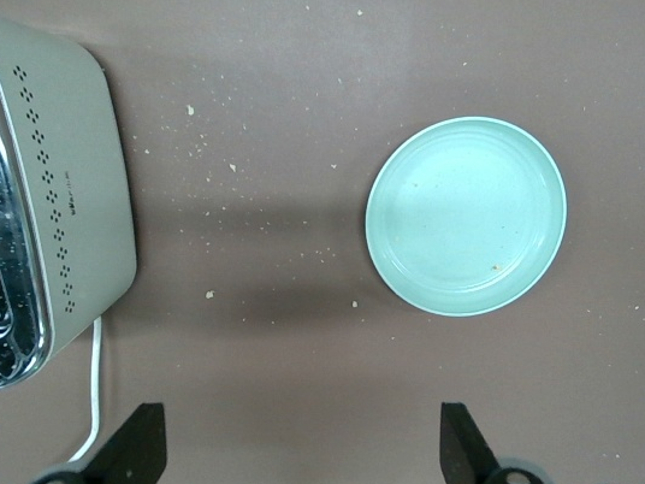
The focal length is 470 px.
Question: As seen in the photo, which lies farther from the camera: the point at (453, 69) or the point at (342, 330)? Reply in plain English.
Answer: Out of the point at (453, 69) and the point at (342, 330), the one further from the camera is the point at (342, 330).

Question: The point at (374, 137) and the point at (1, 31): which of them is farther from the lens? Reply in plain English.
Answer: Of the point at (374, 137) and the point at (1, 31), the one sitting further away is the point at (374, 137).

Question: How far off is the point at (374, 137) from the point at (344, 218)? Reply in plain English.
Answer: The real-world distance between the point at (344, 218) and the point at (374, 137) is approximately 8.5 cm.

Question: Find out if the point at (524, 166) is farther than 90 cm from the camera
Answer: no

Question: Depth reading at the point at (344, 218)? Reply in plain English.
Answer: The camera's distance to the point at (344, 218) comes out to 47.1 cm.

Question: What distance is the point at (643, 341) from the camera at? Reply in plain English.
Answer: Measured from the camera, the point at (643, 341) is 51.5 cm away.

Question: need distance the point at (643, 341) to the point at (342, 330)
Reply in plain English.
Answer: The point at (643, 341) and the point at (342, 330) sit about 34.1 cm from each other.

